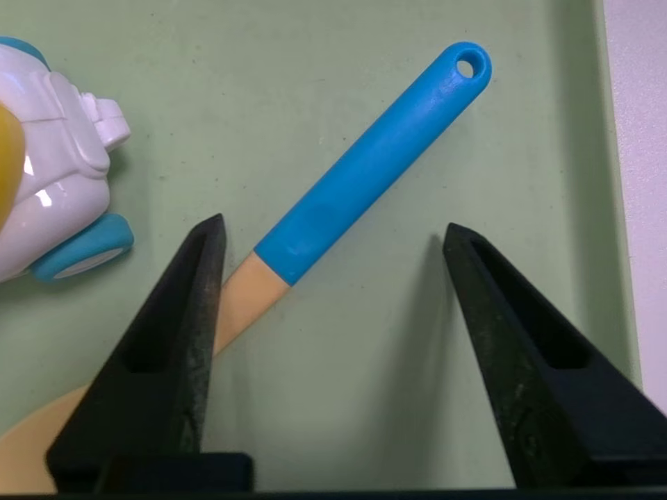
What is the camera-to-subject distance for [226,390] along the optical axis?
124mm

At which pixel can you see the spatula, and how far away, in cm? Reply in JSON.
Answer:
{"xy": [344, 188], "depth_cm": 11.1}

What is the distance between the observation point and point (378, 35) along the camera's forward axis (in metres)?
0.130

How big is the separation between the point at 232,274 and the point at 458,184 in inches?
2.73

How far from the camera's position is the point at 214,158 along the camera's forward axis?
0.124 m

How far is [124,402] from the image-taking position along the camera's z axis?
71mm

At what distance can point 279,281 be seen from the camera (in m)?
0.114

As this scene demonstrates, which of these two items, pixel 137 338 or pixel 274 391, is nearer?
pixel 137 338

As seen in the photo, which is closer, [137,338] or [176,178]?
[137,338]

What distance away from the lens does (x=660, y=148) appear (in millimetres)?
140

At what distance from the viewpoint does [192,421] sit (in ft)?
0.268

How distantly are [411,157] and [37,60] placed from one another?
0.092 metres

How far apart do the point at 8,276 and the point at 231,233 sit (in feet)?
0.178

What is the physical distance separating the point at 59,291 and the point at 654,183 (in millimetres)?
177

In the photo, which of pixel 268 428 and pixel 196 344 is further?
pixel 268 428

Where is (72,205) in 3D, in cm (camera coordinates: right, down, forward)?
(-5.6, -0.9, 9.2)

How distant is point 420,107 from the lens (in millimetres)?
110

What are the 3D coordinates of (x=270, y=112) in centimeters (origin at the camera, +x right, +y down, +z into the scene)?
(-1.8, -3.9, 12.6)
